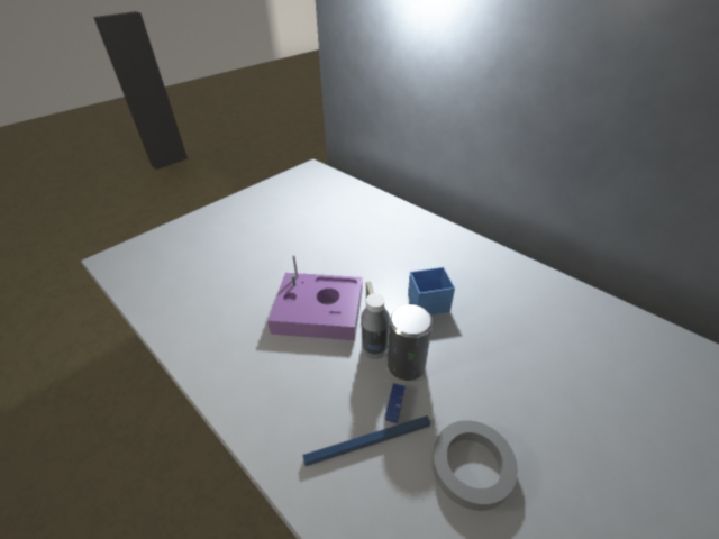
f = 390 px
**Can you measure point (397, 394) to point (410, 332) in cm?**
11

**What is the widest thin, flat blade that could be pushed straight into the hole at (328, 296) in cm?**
5

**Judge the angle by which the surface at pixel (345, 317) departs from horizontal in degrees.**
1

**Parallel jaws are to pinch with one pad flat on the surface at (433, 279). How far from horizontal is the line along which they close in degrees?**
0

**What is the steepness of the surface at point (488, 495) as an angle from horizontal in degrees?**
0

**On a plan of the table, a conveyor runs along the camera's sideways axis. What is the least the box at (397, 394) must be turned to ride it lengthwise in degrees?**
74

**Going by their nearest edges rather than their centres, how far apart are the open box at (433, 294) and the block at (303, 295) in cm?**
9

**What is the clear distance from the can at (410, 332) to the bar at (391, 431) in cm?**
7

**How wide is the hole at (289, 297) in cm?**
3

